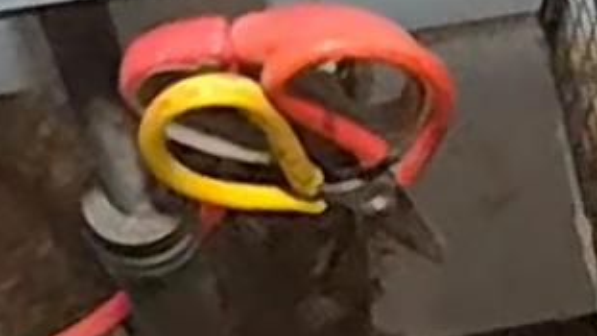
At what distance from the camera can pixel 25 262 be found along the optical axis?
4.302 feet

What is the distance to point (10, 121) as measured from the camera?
1380 millimetres

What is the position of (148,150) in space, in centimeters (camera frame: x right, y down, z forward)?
(-4.8, -0.5, 47.6)

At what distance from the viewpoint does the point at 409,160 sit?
51.9 centimetres

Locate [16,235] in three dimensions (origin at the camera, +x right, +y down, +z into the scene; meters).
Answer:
(-0.251, 0.060, 1.325)

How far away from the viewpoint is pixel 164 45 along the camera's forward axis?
1.534 ft

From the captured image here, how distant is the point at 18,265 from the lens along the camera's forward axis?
4.301 feet

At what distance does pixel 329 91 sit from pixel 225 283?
30.96 inches

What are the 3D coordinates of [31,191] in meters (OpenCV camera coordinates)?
(-0.241, 0.021, 1.347)

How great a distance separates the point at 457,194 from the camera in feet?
2.859

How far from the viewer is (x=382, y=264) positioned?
96.4 cm

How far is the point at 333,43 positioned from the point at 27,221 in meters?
0.924

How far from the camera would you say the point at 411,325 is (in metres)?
1.076

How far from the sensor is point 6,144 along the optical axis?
137.1cm
